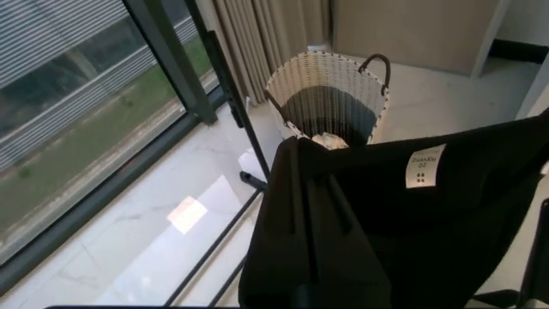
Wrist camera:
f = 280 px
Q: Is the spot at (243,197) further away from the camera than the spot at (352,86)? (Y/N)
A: Y
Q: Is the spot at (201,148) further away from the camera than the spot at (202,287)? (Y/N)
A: Y
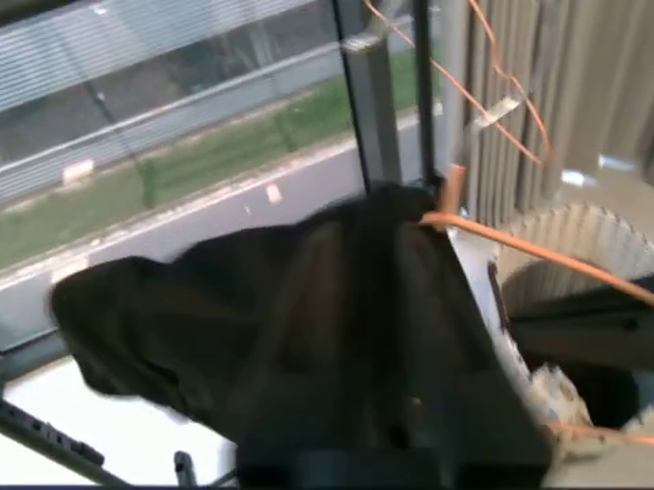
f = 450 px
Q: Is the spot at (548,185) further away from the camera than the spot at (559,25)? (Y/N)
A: Y
